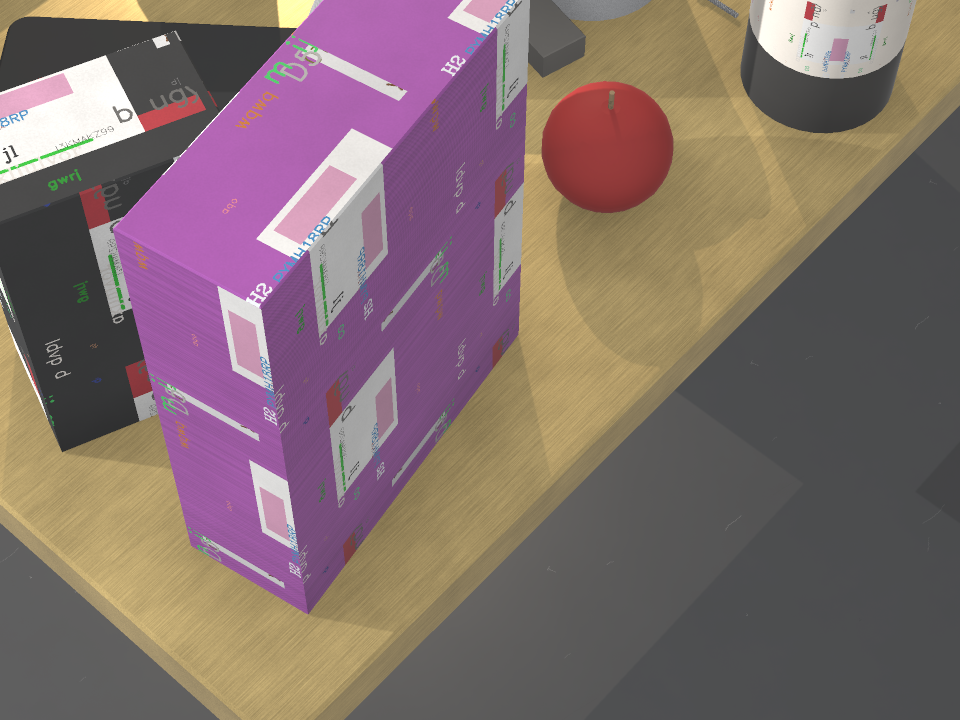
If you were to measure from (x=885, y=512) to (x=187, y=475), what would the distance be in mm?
1042

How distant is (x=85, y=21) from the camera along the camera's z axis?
1.00 m

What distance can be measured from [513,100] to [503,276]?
4.29 inches

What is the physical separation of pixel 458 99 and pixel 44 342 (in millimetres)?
212

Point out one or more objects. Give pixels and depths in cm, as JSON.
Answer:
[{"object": "block", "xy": [552, 38], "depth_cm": 98.8}]

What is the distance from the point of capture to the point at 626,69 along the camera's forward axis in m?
1.00

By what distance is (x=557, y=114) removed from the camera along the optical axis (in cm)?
92.0

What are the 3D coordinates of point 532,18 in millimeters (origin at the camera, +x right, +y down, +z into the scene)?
(26, -170, 995)

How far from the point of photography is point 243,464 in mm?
750

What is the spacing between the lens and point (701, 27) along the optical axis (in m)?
1.01

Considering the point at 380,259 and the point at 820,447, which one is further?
the point at 820,447

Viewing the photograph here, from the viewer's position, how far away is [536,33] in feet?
3.25

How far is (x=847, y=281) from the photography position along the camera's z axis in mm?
1854

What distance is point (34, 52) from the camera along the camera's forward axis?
0.99 meters

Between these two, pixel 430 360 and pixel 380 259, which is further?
pixel 430 360

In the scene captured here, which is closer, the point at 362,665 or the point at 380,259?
the point at 380,259

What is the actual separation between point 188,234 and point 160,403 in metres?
0.11

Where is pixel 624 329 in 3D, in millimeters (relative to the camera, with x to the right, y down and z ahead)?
(66, -14, 912)
